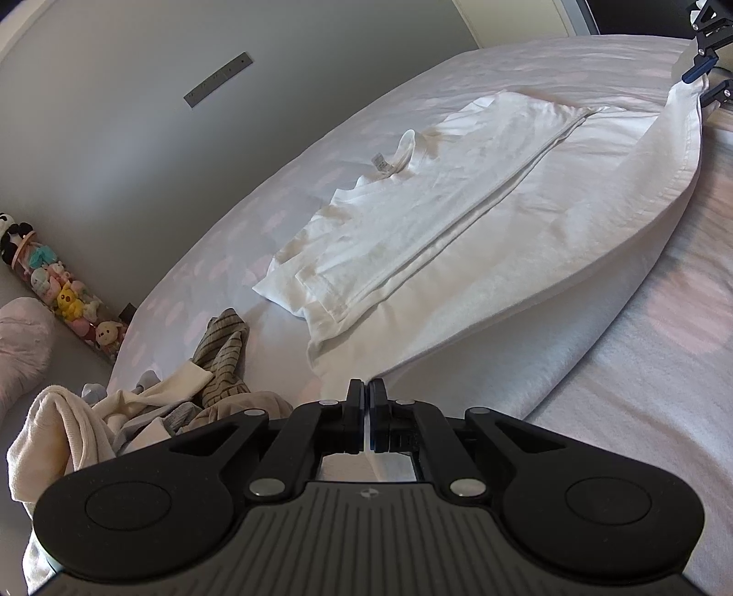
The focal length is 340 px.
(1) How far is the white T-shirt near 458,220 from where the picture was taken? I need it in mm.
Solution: The distance from the camera to the white T-shirt near 458,220 is 335 millimeters.
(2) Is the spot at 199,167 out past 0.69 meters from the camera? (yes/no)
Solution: Yes.
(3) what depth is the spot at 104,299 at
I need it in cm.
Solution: The estimated depth of the spot at 104,299 from the camera is 133.3 centimeters.
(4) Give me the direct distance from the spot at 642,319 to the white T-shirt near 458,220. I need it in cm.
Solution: The real-world distance between the spot at 642,319 and the white T-shirt near 458,220 is approximately 20.9 centimeters.
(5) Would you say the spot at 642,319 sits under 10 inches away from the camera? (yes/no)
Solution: Yes.
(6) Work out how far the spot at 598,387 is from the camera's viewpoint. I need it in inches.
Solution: The camera is separated from the spot at 598,387 by 6.5 inches.
